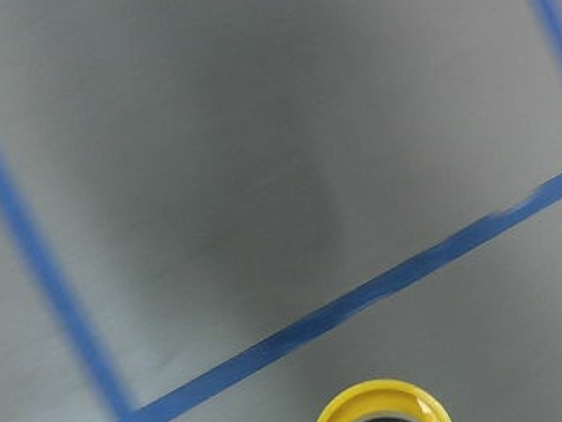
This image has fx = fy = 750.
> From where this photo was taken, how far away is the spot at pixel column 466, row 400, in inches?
In camera coordinates, the spot at pixel column 466, row 400 has a depth of 13.7 in.
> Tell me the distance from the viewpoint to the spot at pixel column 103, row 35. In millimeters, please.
In camera coordinates, the spot at pixel column 103, row 35 has a depth of 330 mm.
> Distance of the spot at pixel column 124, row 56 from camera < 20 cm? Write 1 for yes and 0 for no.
0
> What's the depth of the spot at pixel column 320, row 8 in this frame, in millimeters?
The spot at pixel column 320, row 8 has a depth from the camera of 348 mm.
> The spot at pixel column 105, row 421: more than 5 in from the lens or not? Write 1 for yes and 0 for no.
1
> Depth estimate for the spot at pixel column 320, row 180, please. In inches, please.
The camera sees the spot at pixel column 320, row 180 at a depth of 13.5 in.
